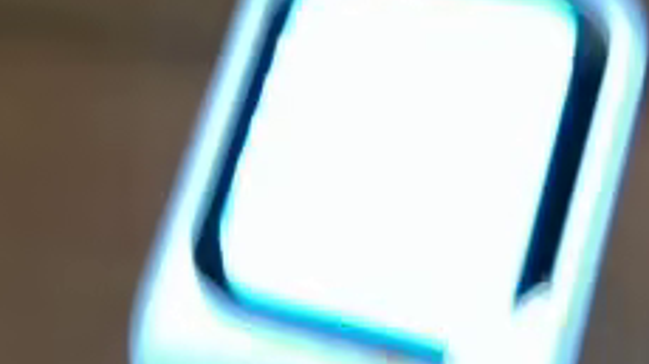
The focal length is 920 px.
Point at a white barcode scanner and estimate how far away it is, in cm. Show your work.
Pixel: (379, 249)
Endpoints: (187, 163), (595, 264)
Size in the image = √((595 - 187)² + (264 - 163)²) = 420 px
Real size ≈ 8.5 cm
Distance = focal length · real size / size in the image = 920 · 8.5 / 420 = 18.6 cm
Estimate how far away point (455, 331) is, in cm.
17.5
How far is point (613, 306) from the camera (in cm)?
24.6
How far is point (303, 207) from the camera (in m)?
0.188
